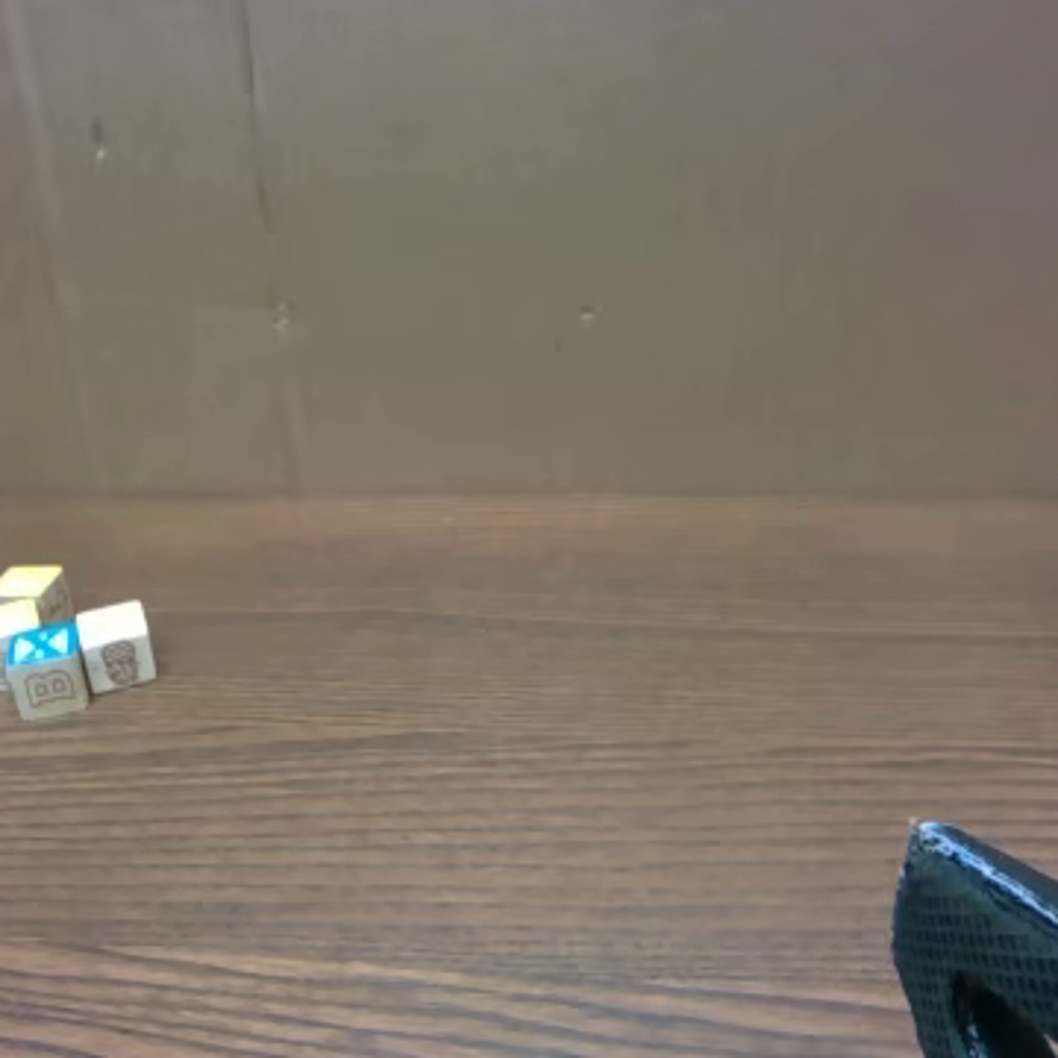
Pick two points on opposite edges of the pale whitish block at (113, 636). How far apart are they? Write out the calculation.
Real size ≈ 3.9 cm
Edge pixels: (107, 606), (124, 686)
Size in pixels = √((124 - 107)² + (686 - 606)²) = 82 px
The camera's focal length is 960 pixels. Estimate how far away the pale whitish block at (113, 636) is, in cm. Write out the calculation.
Distance = focal length × real size / size in pixels = 960 × 3.9 / 82 = 45.7 cm
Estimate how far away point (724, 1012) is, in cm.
28.2
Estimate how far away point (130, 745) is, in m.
0.413
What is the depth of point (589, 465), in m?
0.622
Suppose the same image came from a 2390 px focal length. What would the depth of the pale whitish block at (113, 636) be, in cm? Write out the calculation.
Distance = focal length × real size / size in pixels = 2390 × 3.9 / 82 = 113.7 cm
